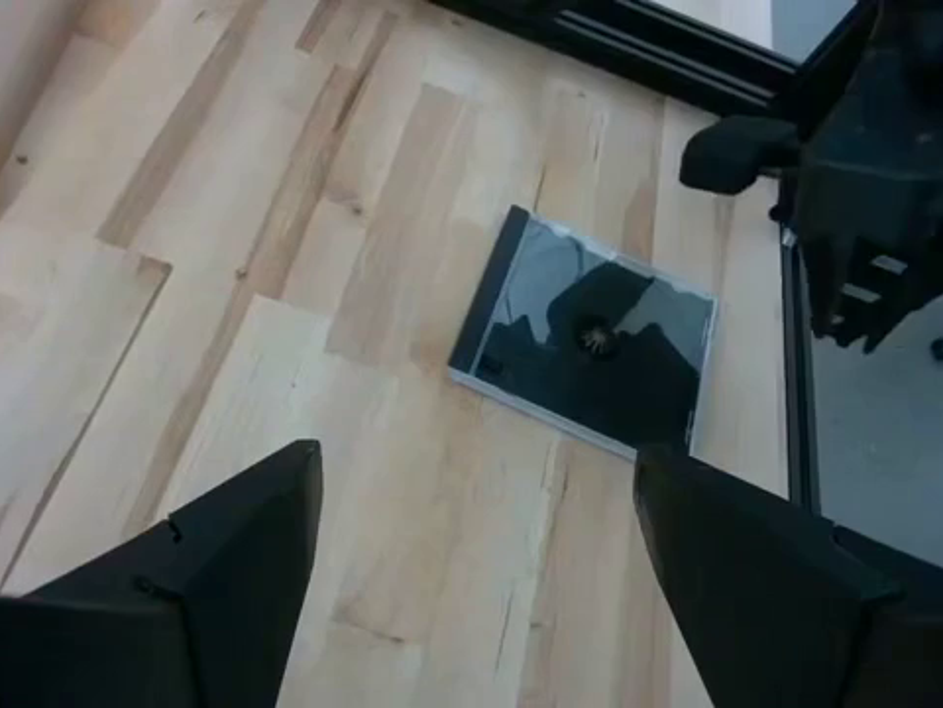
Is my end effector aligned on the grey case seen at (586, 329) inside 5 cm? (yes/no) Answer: No
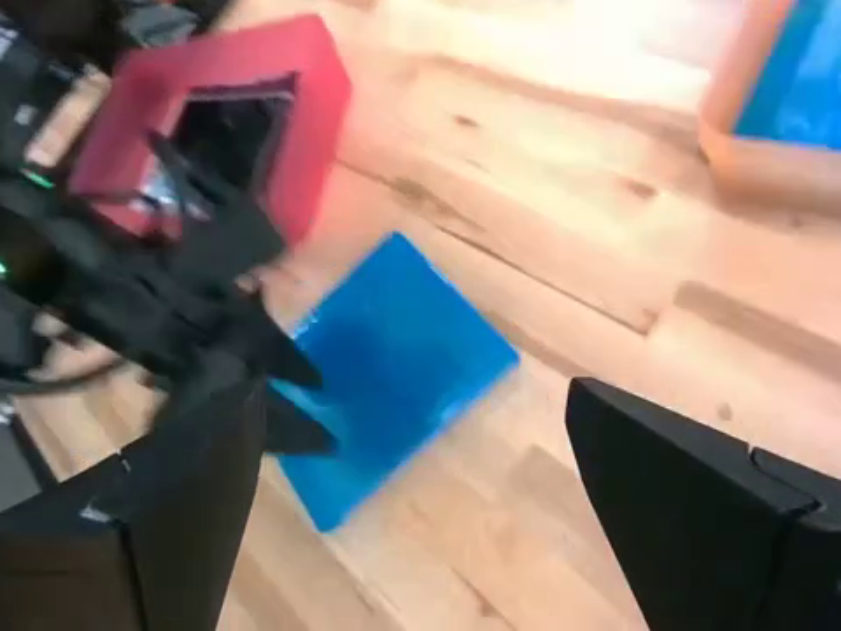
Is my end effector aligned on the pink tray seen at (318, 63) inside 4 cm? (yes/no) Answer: No
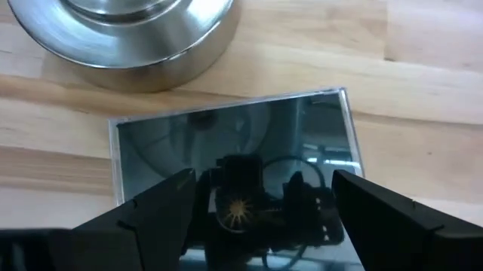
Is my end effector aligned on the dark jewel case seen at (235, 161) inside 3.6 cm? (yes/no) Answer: Yes
